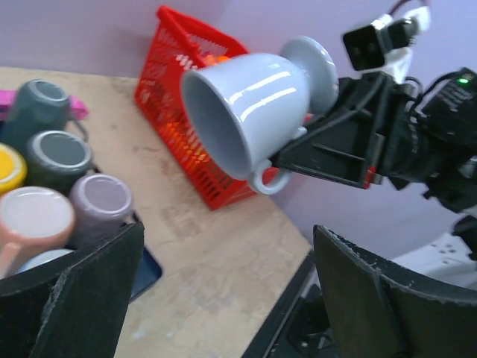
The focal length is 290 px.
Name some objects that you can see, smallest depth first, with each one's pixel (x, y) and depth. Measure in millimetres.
1. pink mug: [34, 221]; 325 mm
2. yellow mug: [13, 165]; 355 mm
3. mauve mug: [56, 159]; 396 mm
4. mauve mug: [101, 203]; 399 mm
5. red plastic basket: [180, 43]; 604 mm

